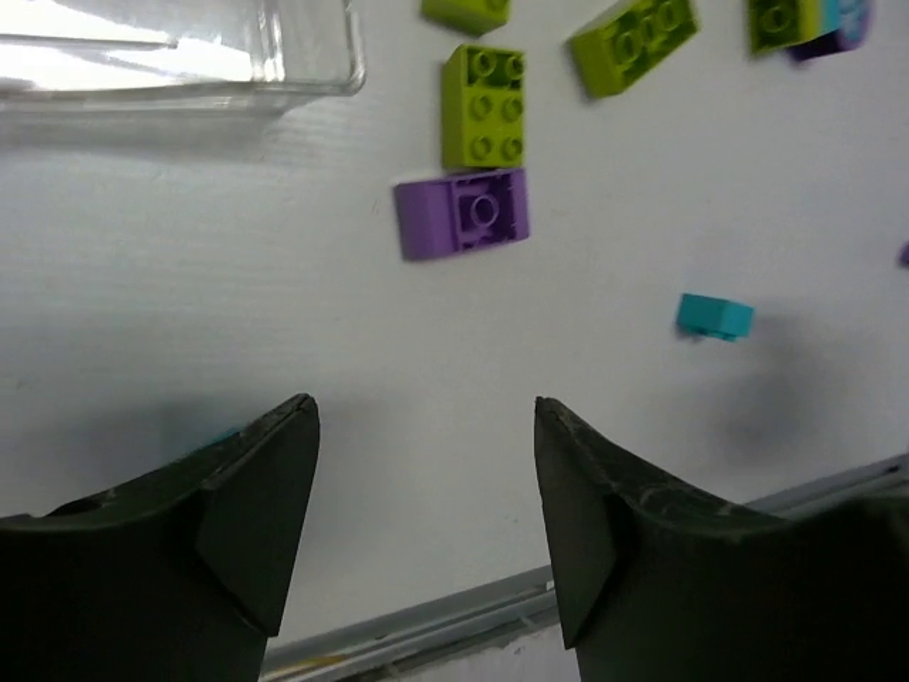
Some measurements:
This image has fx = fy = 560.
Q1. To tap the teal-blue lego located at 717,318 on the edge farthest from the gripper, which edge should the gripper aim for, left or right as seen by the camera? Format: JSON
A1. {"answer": "right"}

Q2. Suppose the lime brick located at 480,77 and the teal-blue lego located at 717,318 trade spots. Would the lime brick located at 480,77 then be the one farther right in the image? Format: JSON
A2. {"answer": "yes"}

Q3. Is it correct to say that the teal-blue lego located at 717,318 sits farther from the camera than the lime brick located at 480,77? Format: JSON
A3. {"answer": "yes"}

